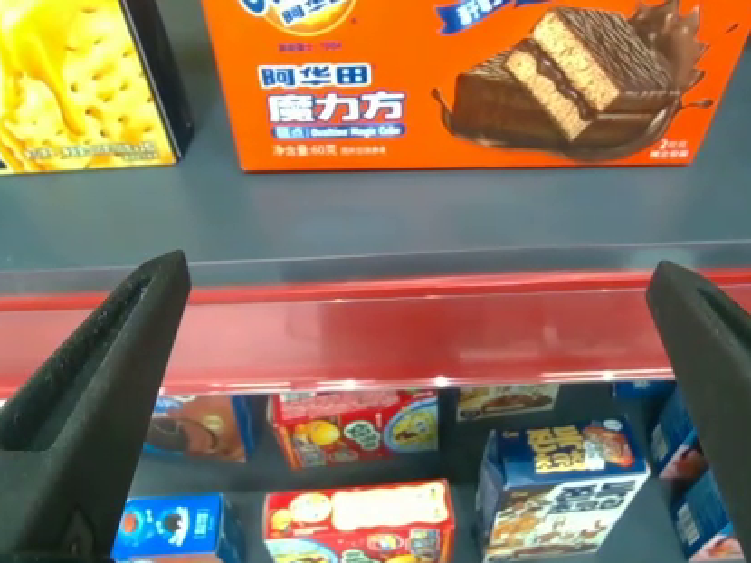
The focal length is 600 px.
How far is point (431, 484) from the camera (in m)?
0.47
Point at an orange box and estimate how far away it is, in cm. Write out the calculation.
Position in the image: (389, 71)
Edge pixels: (221, 74), (730, 74)
Size in the image = 730 - 221 = 509 px
Physical size ≈ 17.6 cm
Distance = focal length × physical size / size in the image = 600 × 17.6 / 509 = 20.7 cm
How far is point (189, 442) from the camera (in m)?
0.55
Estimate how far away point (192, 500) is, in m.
0.46
